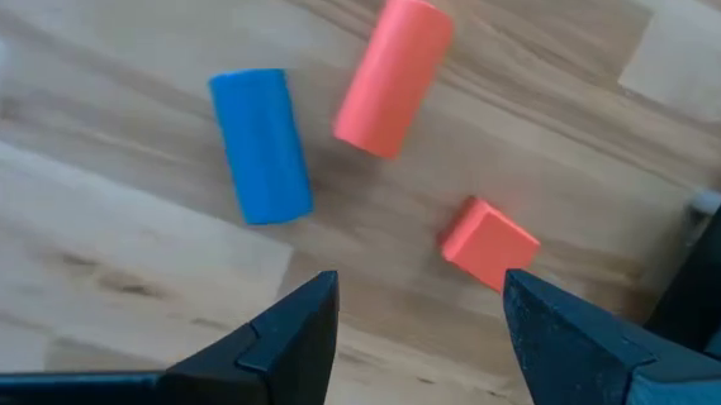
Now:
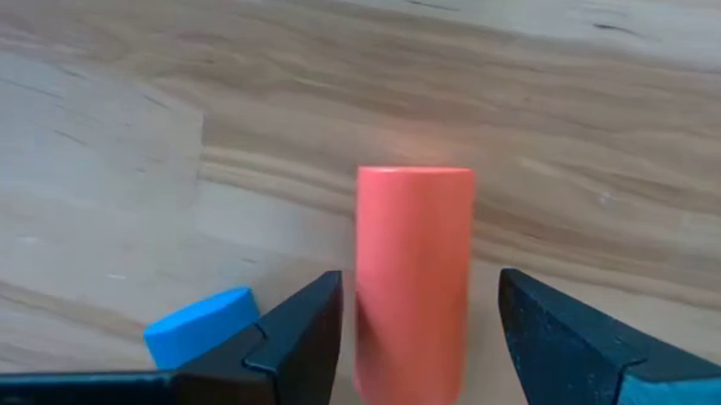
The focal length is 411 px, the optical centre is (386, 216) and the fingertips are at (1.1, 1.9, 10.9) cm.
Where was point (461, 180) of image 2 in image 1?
[444, 19]
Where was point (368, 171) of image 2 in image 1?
out of view
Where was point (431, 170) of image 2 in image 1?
[430, 5]
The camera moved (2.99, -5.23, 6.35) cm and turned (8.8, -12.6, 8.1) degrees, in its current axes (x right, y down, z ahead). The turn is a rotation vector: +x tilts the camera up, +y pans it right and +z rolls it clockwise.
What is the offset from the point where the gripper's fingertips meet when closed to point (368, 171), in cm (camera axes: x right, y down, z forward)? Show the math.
Match in image 1: out of view, so can't triangulate
Estimated depth ≈ 9.8 cm
Right of the camera = (x − centre x) × depth / focal length = (368 − 386) × 9.8 / 411 = -0.4 cm
Down from the camera = (y − centre y) × depth / focal length = (171 − 216) × 9.8 / 411 = -1.1 cm
From the fingertips = (right, down, depth) − fingertips = (-0.4, -1.1, 9.8) − (1.1, 1.9, 10.9) = (-1.5, -3.0, -1.1) cm
Between the fingers? no
